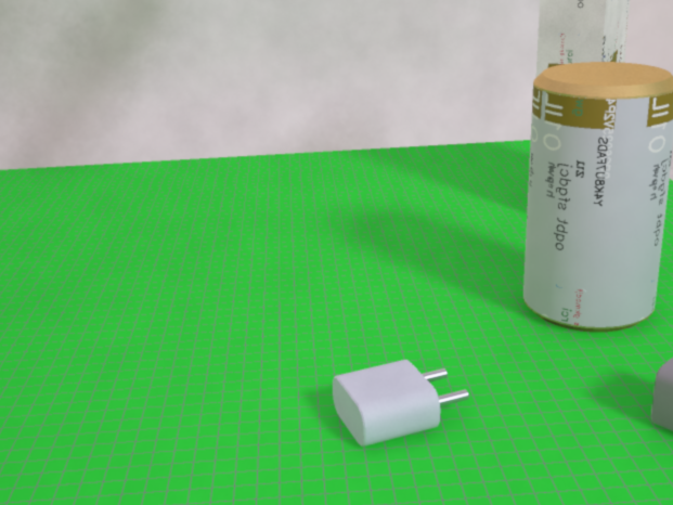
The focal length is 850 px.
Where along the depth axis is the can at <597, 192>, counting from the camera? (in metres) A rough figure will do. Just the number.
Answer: 0.39
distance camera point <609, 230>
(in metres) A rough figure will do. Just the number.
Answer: 0.40
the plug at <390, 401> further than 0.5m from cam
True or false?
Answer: false
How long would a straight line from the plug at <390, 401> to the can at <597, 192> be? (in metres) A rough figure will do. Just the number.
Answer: 0.14
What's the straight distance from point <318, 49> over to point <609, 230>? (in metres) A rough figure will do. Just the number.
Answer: 0.54
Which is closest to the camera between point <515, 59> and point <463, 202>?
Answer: point <463, 202>
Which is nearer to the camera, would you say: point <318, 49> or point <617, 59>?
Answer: point <617, 59>
